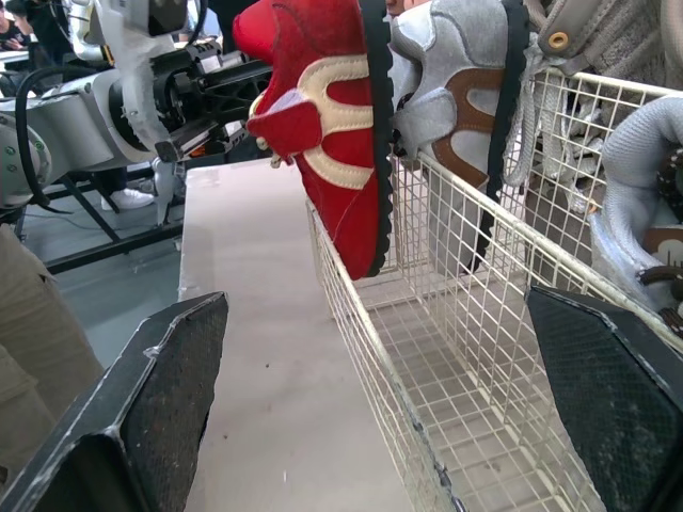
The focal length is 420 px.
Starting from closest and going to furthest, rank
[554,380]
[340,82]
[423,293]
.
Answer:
1. [554,380]
2. [340,82]
3. [423,293]

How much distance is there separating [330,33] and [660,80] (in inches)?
5.92

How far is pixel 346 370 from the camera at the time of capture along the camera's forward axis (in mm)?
287

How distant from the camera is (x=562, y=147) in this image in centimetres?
21.9

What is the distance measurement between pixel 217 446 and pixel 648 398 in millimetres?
236

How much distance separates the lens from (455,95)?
0.685 ft

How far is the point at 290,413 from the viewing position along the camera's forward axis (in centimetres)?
26.1

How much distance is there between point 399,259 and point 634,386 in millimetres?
289

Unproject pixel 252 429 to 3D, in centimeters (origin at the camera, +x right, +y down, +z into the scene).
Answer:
(-5.2, 10.2, 25.3)

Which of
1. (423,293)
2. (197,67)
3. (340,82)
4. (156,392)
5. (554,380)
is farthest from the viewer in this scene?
(423,293)

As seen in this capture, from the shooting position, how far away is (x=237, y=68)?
24.3 cm

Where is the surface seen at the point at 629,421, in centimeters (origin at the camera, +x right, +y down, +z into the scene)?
(4.6, 2.6, 6.6)

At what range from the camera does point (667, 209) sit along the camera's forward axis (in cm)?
12.2

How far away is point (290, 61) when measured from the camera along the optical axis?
0.180 m

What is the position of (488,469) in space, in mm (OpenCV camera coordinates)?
(78, 110, 220)

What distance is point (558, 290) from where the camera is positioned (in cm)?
9.3

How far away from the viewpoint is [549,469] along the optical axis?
21.5 cm

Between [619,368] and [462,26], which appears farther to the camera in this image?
[462,26]

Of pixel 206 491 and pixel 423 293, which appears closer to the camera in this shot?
pixel 206 491

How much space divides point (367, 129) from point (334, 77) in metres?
0.027

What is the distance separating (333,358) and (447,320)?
9.0cm

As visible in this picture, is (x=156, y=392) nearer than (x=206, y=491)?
Yes

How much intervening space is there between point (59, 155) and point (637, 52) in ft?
1.107
